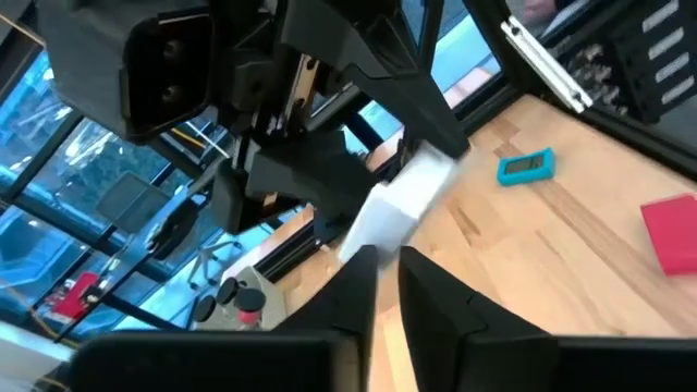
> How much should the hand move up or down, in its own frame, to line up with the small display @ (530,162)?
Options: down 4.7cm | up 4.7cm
down 4.7cm
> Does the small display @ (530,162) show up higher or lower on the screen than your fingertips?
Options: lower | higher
higher
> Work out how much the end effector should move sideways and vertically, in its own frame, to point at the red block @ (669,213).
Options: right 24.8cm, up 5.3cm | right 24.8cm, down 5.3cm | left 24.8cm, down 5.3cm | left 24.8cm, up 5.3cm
right 24.8cm, down 5.3cm
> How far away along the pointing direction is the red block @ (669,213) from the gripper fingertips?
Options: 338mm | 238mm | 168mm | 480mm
168mm
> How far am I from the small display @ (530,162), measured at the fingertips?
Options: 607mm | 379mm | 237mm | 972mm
379mm
